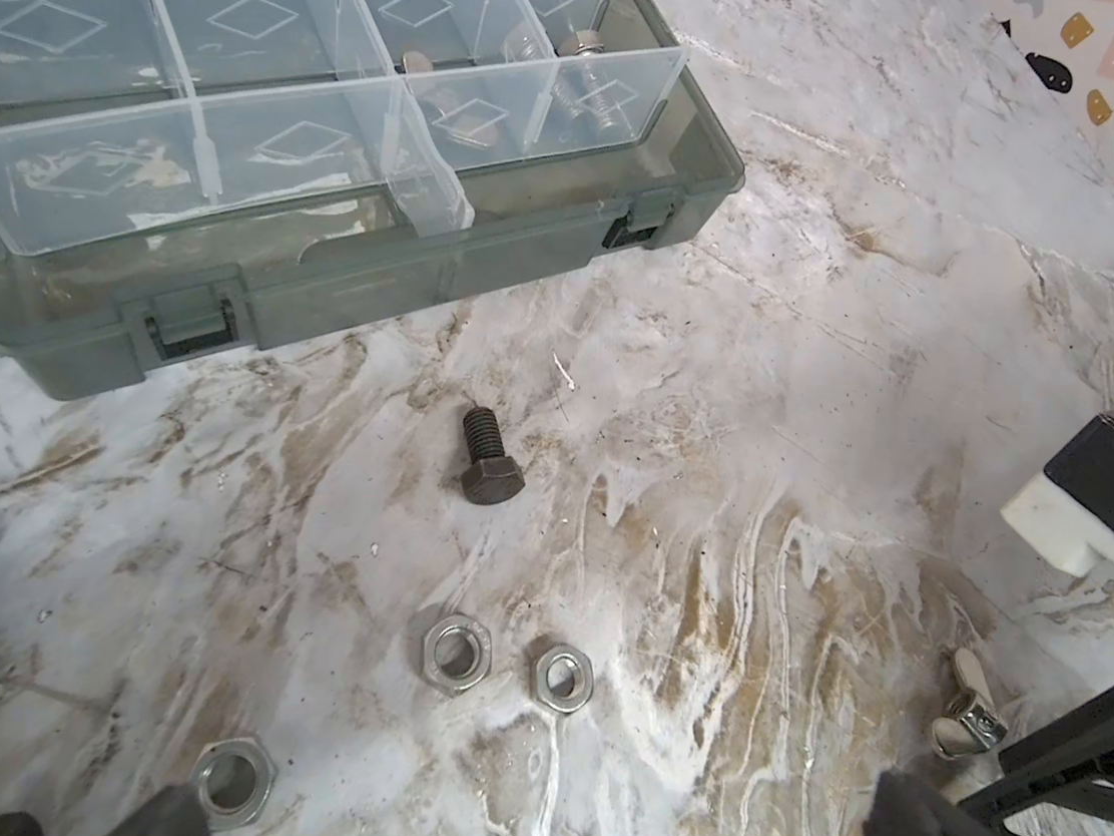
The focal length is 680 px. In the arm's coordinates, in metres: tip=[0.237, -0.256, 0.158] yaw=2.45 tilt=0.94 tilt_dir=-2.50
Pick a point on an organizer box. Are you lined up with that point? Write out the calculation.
Organizer box: at (321, 297)
Spot straight below the gripper: (408, 789)
Gap right in the image ≈ -0.047 m
Gap up in the image ≈ 0.149 m
Image right, in the arm's axes = (cos(yaw), sin(yaw)) = (cos(2.45), sin(2.45)) = (-0.770, 0.638)
Image up, in the arm's axes = (-sin(yaw), cos(yaw)) = (-0.638, -0.770)
Move = gap right × image right + gap up × image up = -0.047 × (-0.770, 0.638) + 0.149 × (-0.638, -0.770) = (-0.059, -0.145) m
Goal = tip + move = (0.237, -0.256) + (-0.059, -0.145) = (0.178, -0.401) m
Distance to move = √((-0.059)² + (-0.145)²) = 0.157 m
Lined up (within 0.02 m)? 0.157 ≥ 0.02, so no
